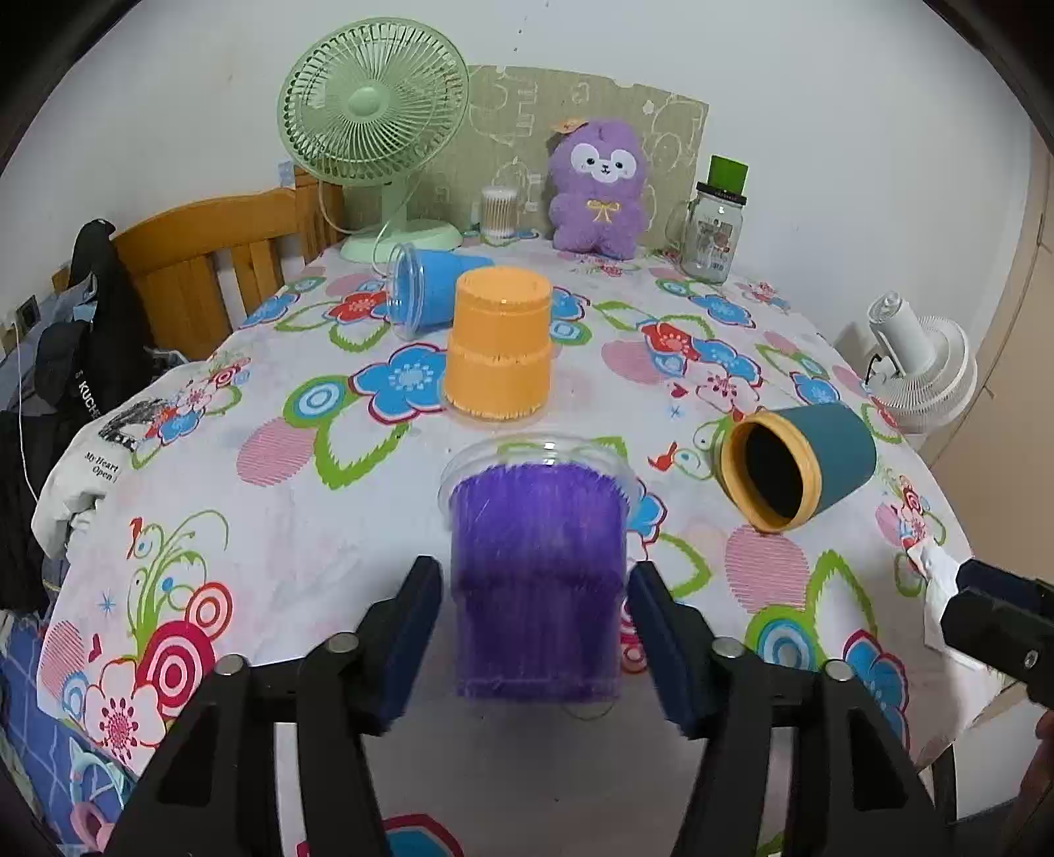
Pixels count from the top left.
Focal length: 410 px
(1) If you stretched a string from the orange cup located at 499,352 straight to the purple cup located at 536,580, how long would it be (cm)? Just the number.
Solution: 13
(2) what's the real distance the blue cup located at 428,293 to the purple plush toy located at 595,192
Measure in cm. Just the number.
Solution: 33
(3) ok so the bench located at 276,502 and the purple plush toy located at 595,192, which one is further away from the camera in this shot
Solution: purple plush toy
